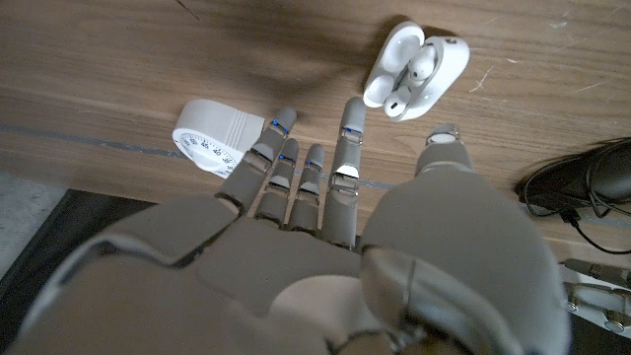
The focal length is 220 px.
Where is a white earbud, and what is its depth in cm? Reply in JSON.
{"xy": [397, 102], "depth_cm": 16.0}
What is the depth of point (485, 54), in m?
0.147
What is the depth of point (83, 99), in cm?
24.1
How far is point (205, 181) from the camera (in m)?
0.394
